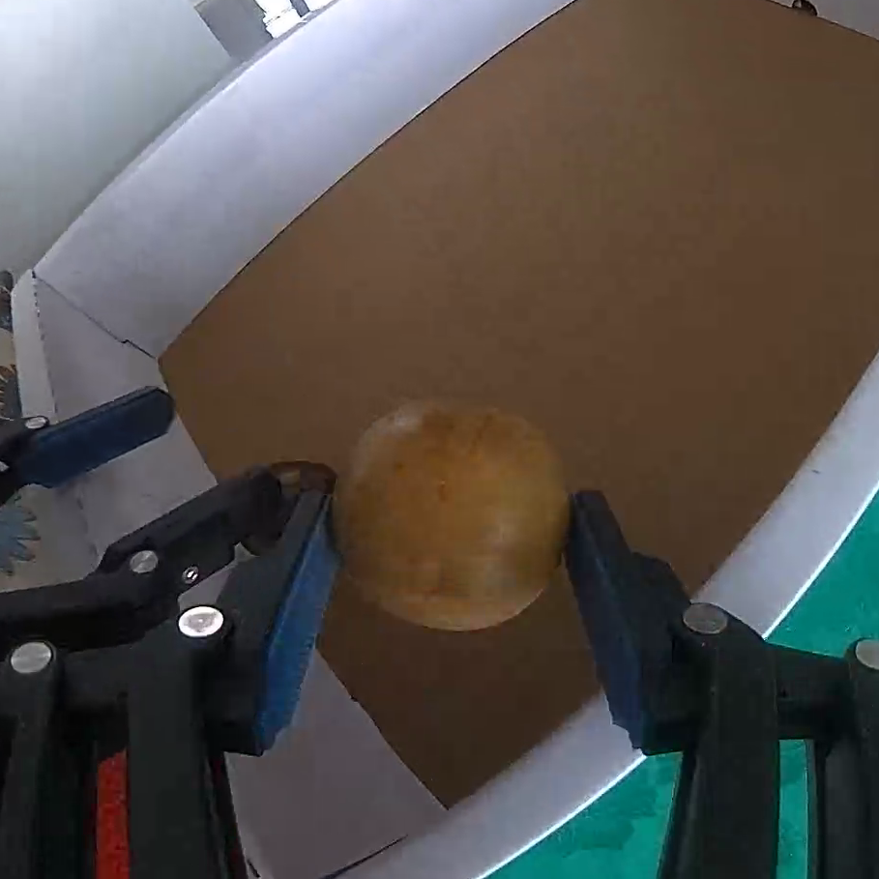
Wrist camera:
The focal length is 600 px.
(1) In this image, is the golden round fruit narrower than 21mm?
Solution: No.
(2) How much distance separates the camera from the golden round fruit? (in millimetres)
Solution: Roughly 95mm.
